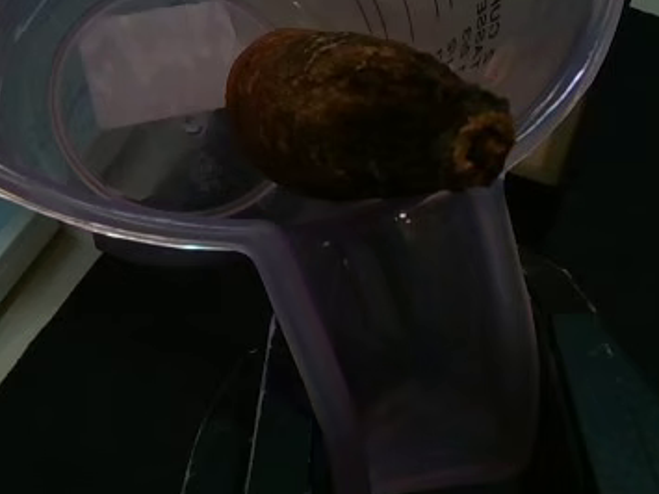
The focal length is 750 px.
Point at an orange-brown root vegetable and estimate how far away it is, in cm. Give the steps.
Pixel: (366, 114)
Edges: (364, 200), (376, 37)
Size in pixels = √((376 − 364)² + (200 − 37)²) = 163 px
Actual size ≈ 1.6 cm
Distance = focal length × actual size / size in pixels = 750 × 1.6 / 163 = 7.4 cm
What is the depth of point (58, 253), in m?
0.848
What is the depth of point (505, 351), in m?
0.076
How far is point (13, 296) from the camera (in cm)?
81.5
